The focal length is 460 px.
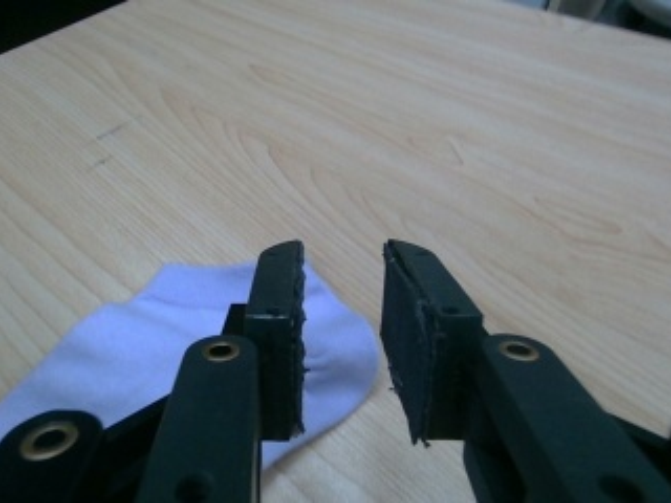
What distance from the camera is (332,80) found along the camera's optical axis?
278mm

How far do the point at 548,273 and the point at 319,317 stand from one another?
0.093 metres

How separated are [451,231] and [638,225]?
7.9cm

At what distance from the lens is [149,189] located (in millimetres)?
218

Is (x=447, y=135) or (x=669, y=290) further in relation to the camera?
(x=447, y=135)

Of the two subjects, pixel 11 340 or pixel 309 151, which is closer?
pixel 11 340

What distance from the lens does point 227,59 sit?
297 mm

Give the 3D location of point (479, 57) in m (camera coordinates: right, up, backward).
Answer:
(0.090, 0.122, -0.293)

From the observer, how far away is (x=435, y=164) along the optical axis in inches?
8.99

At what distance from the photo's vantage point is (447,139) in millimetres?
241

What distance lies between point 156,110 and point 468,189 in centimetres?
18.1

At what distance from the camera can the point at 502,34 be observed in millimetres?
312

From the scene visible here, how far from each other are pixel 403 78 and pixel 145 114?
15.5 centimetres

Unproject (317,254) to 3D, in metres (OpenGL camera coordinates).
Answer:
(-0.008, -0.001, -0.192)

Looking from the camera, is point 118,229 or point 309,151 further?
point 309,151

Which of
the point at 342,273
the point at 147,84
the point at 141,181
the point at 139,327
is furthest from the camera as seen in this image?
the point at 147,84

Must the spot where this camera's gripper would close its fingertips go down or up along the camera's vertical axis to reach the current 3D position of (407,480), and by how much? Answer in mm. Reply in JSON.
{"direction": "down", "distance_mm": 62}

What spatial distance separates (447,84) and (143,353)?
224 millimetres

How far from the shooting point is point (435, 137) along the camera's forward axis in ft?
0.794

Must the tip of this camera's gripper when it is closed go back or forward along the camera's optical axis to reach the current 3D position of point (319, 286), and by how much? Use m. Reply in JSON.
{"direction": "forward", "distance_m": 0.068}

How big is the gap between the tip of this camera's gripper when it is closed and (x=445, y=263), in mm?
88

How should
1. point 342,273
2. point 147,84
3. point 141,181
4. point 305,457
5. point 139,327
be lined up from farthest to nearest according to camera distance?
point 147,84, point 141,181, point 342,273, point 139,327, point 305,457

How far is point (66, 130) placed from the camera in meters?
0.249

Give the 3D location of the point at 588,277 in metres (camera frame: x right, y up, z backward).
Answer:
(0.099, -0.010, -0.185)

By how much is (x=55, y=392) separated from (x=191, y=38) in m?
0.269

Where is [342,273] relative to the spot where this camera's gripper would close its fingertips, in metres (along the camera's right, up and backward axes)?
(0.001, -0.002, -0.073)

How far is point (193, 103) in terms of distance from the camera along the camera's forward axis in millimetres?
265
